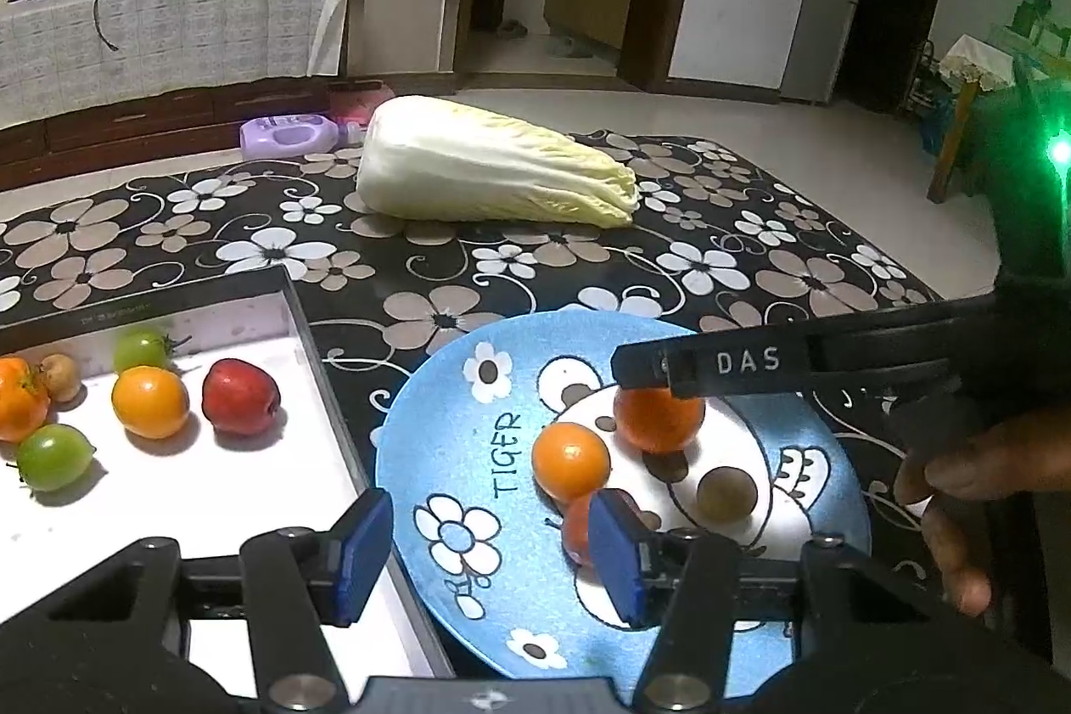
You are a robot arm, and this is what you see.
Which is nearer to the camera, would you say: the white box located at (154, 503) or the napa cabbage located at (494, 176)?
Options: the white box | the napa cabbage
the white box
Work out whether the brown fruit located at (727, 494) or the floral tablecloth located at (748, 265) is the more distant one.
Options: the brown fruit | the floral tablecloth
the floral tablecloth
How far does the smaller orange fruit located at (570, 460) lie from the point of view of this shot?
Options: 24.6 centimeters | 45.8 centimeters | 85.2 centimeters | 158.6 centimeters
24.6 centimeters
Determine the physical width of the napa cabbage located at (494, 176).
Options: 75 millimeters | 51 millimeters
75 millimeters
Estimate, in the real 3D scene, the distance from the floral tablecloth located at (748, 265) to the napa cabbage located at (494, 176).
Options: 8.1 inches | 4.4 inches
8.1 inches
